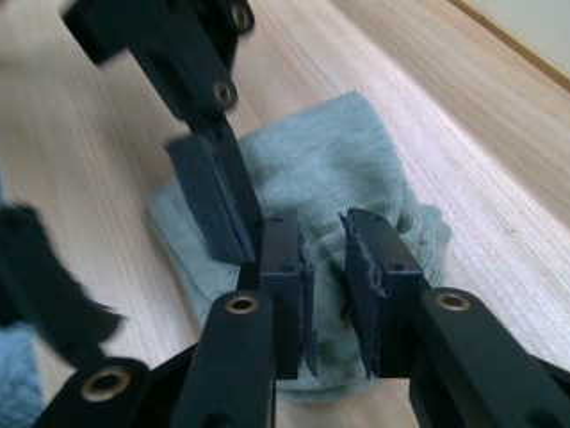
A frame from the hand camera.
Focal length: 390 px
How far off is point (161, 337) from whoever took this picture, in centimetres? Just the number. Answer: 12.9
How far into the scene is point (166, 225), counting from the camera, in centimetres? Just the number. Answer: 11.9
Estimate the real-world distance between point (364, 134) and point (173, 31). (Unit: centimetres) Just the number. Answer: 5.1
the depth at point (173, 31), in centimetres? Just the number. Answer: 8.9
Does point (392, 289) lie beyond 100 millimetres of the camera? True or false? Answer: false
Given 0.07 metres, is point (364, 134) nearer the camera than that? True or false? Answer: false
